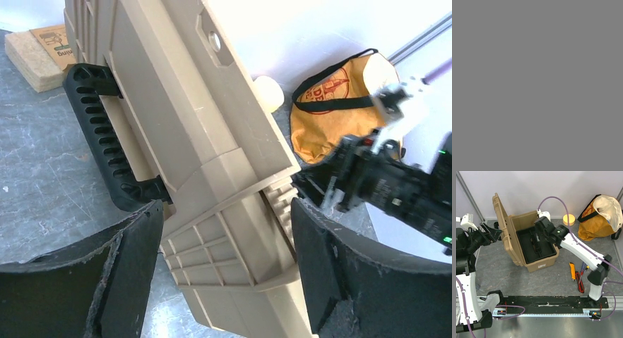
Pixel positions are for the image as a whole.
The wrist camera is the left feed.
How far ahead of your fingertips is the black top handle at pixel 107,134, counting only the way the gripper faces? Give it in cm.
9.1 centimetres.
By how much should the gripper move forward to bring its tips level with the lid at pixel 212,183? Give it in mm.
Looks like 29 millimetres.
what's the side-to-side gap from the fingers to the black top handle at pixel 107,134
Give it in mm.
My estimate is 101 millimetres left.
